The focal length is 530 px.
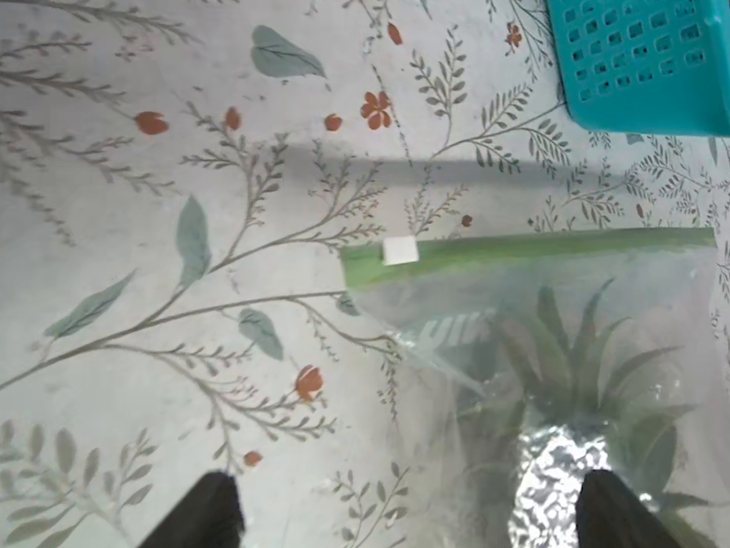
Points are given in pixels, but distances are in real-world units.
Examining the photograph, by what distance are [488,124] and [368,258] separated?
0.10m

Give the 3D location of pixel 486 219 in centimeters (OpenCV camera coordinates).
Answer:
(6.0, -2.6, 25.5)

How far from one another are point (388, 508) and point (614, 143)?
0.24 meters

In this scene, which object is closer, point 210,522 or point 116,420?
point 210,522

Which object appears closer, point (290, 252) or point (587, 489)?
point (587, 489)

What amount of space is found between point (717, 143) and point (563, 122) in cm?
19.8

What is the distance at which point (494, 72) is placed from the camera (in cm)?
25.9

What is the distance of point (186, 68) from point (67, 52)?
0.04m

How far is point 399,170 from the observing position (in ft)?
0.75

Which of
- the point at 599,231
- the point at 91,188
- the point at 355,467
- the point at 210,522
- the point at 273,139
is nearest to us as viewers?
the point at 210,522

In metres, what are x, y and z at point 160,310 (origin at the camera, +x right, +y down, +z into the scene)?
(-0.066, 0.010, 0.186)

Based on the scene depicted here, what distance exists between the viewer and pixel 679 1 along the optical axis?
0.21m

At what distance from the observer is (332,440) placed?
0.714 feet

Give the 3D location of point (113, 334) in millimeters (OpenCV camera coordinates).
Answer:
(-78, 16, 180)

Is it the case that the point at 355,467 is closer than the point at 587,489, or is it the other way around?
the point at 587,489

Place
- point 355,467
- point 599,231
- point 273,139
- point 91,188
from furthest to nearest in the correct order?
point 599,231 > point 355,467 > point 273,139 > point 91,188

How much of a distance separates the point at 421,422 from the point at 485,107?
145mm

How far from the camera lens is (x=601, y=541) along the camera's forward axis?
3.44 inches

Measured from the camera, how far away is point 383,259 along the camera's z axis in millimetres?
225

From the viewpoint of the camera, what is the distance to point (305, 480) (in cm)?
21.2

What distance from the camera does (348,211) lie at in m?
0.22

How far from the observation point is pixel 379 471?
22.9cm

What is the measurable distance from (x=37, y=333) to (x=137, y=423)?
0.129ft
